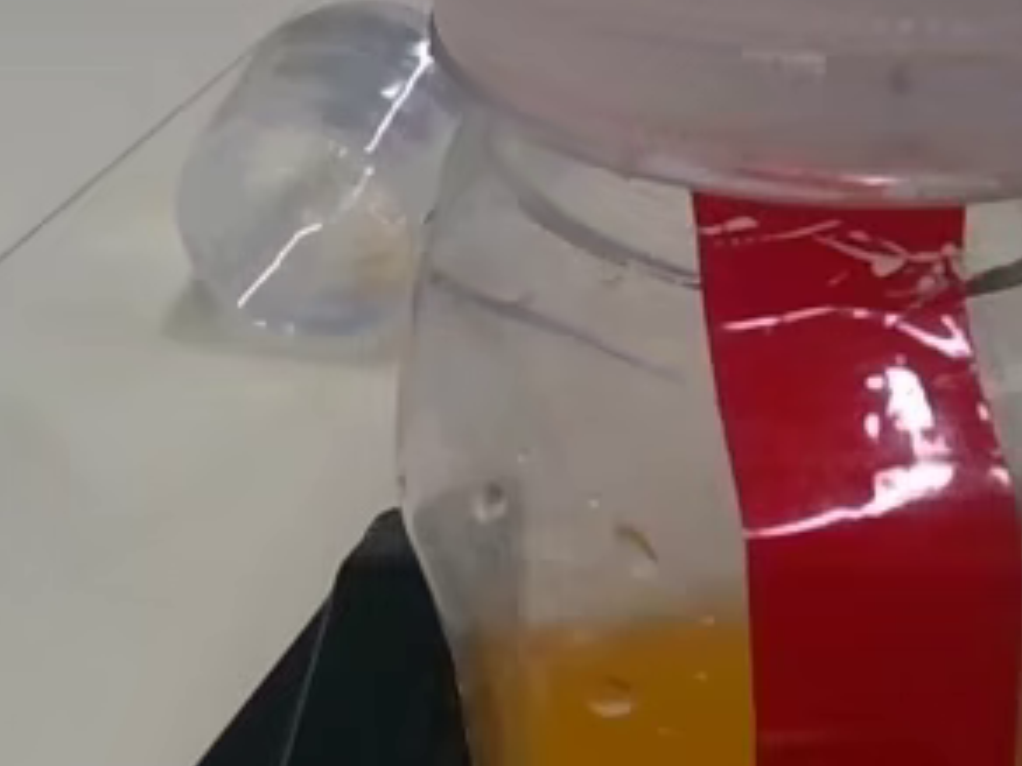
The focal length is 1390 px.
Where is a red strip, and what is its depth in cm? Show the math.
Position in the image: (859, 428)
Opposite edges: (757, 716), (1016, 703)
Size in the image = sqrt((1016 - 757)^2 + (716 - 703)^2) = 259 px
Actual size ≈ 1.1 cm
Distance = focal length * actual size / size in the image = 1390 * 1.1 / 259 = 5.9 cm
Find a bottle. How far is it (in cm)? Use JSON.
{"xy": [845, 494], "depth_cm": 5.7}
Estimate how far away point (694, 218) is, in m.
0.060
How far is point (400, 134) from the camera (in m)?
0.314
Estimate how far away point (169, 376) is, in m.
0.316
